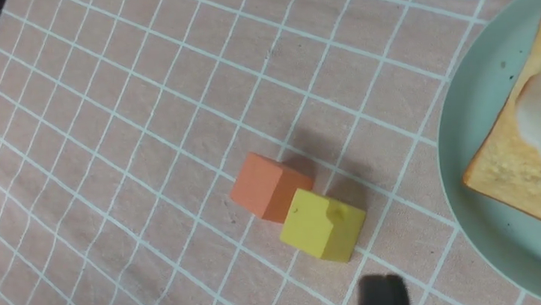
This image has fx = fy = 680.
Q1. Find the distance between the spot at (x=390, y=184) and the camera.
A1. Estimated at 42.5 cm.

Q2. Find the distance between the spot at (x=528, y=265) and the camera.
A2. Estimated at 35.6 cm.

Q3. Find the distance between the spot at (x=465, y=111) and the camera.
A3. Estimated at 40.0 cm.

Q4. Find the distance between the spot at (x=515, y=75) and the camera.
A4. Estimated at 39.2 cm.

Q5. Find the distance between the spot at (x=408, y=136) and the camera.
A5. Estimated at 42.6 cm.

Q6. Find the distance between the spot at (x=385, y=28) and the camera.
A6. Estimated at 45.4 cm.

